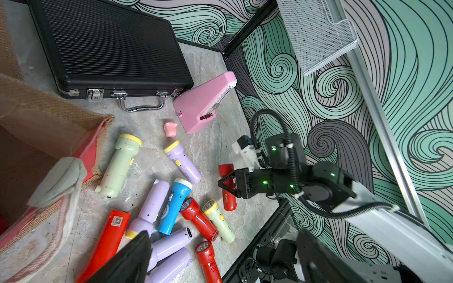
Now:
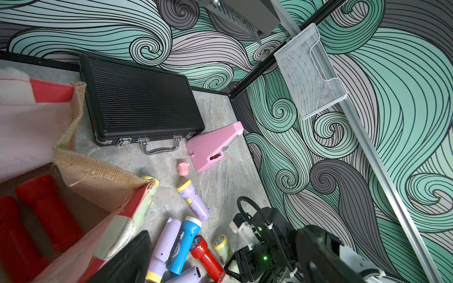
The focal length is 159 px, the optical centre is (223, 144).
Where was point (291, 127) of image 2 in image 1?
[291, 87]
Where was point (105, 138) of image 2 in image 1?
[69, 87]
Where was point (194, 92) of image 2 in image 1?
[181, 44]
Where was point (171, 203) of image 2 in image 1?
[158, 165]
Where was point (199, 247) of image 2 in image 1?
[189, 208]
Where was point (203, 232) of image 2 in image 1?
[194, 195]
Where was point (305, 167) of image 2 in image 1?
[303, 130]
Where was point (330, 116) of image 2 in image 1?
[334, 72]
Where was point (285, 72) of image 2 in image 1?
[286, 18]
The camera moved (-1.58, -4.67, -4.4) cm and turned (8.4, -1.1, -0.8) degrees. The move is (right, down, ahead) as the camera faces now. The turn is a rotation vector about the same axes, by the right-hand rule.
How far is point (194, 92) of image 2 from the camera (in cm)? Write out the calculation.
In image 1: (181, 44)
Lens distortion: small, but non-square pixels can throw off triangulation
Depth by eye ≈ 66.9 cm
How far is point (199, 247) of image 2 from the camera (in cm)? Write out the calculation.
In image 1: (189, 208)
Lens distortion: small, but non-square pixels can throw off triangulation
Depth by eye ≈ 40.7 cm
